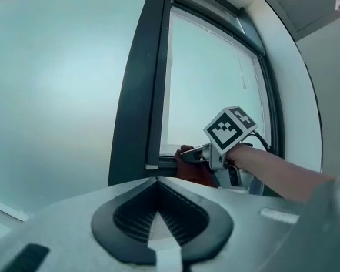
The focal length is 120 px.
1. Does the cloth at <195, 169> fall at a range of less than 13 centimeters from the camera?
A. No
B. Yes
A. No
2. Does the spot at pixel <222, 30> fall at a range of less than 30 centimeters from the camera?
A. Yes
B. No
B. No
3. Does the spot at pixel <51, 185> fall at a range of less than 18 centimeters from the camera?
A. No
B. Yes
A. No
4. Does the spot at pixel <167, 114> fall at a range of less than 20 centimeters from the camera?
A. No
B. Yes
A. No
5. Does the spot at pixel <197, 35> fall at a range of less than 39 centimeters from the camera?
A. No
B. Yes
A. No
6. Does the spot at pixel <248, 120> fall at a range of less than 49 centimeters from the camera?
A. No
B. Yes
B. Yes
